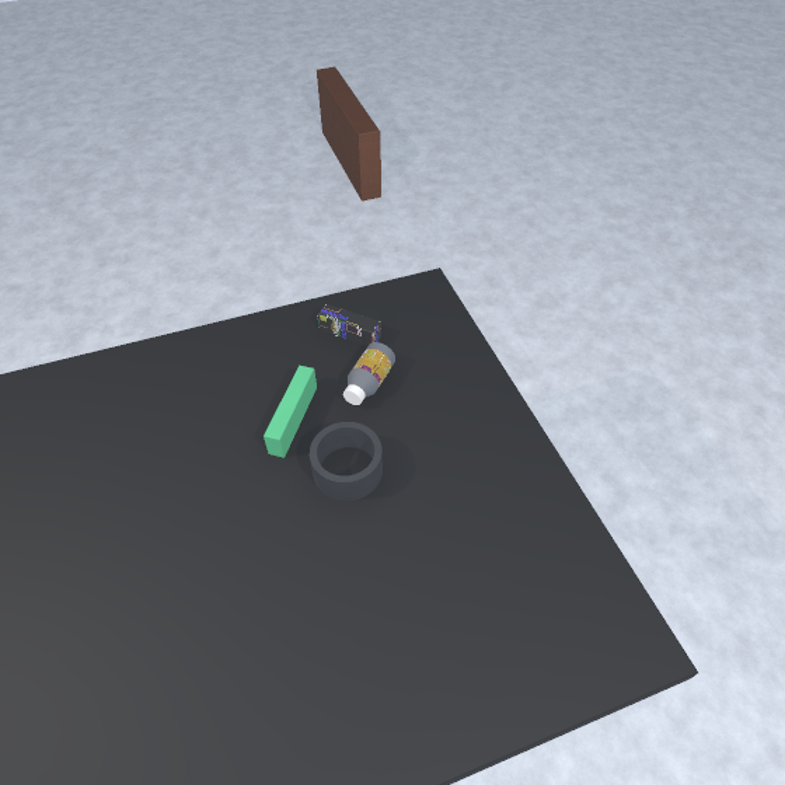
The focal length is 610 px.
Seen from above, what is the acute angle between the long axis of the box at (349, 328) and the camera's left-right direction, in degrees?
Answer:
Roughly 24 degrees.
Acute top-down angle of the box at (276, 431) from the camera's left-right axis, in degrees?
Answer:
Roughly 74 degrees.
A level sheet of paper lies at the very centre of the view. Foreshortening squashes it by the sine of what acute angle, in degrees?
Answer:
Roughly 51 degrees.
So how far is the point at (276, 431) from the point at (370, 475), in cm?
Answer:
Roughly 14cm.
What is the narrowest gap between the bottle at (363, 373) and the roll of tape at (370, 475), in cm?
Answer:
Roughly 5cm.
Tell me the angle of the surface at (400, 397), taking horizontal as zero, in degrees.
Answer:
Roughly 0 degrees.
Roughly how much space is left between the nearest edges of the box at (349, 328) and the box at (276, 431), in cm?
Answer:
Roughly 11cm.
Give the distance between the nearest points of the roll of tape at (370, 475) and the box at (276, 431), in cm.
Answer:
Roughly 4cm.
